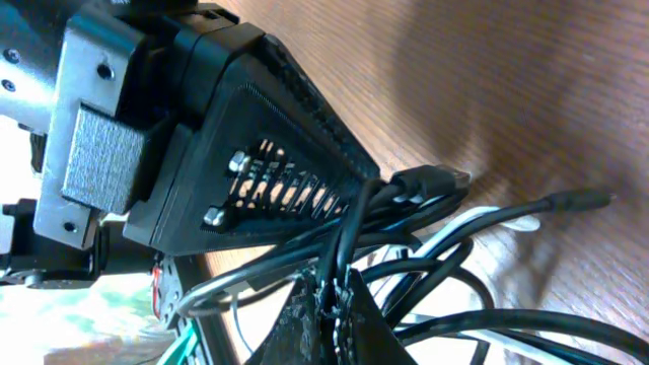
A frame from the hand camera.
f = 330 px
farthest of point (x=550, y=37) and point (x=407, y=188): Point (x=550, y=37).
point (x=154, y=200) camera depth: 3.7 inches.
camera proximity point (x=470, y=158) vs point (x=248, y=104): Point (x=248, y=104).
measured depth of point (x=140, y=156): 3.0 inches.
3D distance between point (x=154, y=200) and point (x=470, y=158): 5.7 inches.
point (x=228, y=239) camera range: 4.3 inches.
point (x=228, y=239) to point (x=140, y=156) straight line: 1.6 inches.
